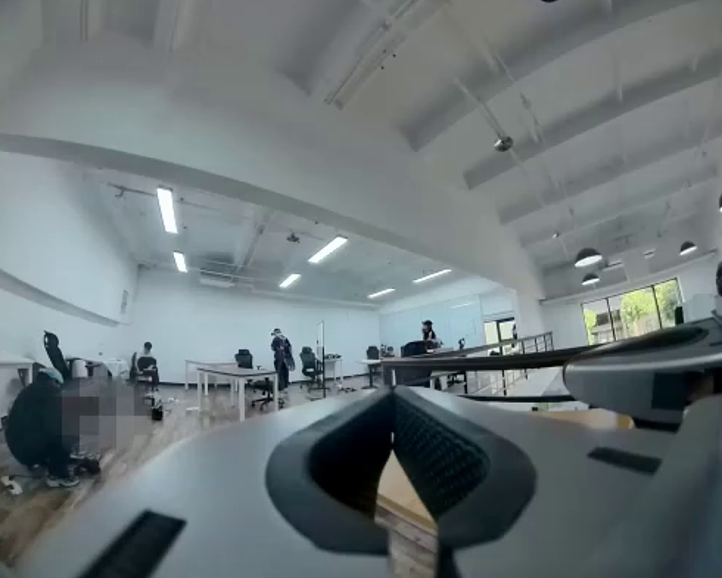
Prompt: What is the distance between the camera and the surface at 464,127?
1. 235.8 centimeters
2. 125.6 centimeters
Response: 1

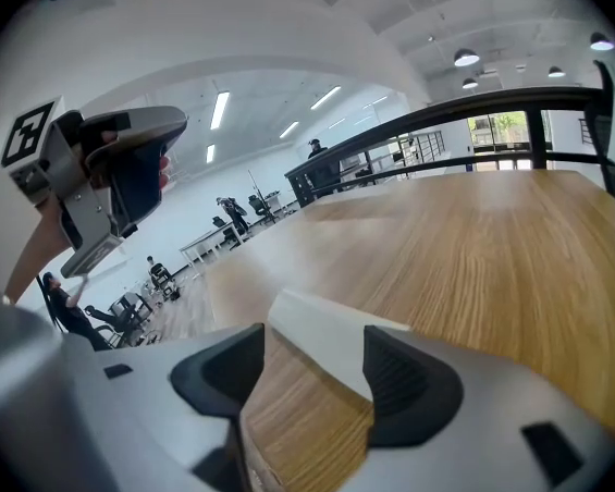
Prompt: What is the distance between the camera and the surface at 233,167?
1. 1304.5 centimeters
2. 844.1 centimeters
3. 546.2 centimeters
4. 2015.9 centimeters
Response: 3

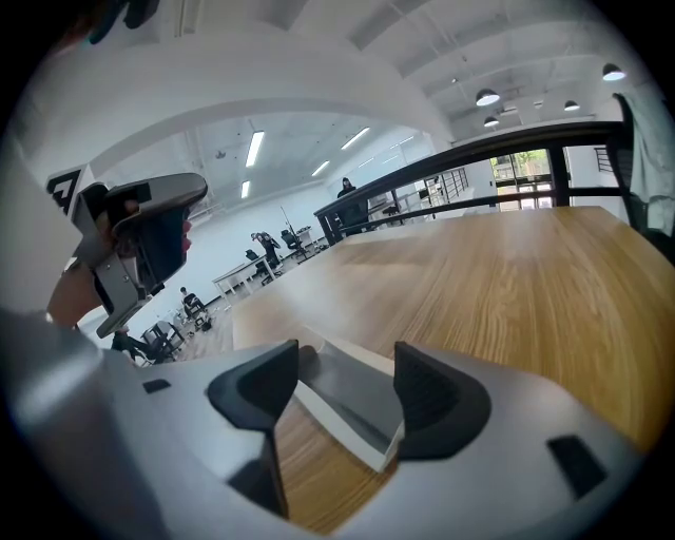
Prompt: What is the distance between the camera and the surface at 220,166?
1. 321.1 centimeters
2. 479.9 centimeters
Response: 1

